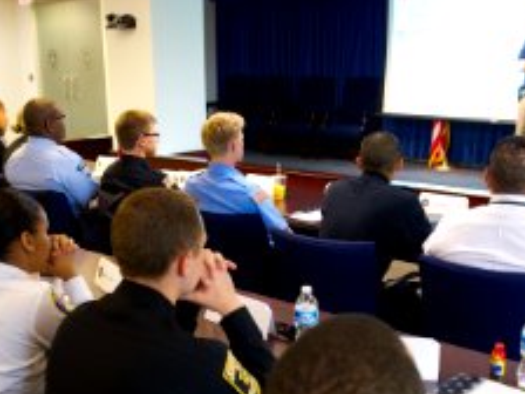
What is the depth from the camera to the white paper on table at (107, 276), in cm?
255.7
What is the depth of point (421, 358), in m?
1.79
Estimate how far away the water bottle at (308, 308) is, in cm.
210.5
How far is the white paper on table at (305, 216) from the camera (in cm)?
368.6
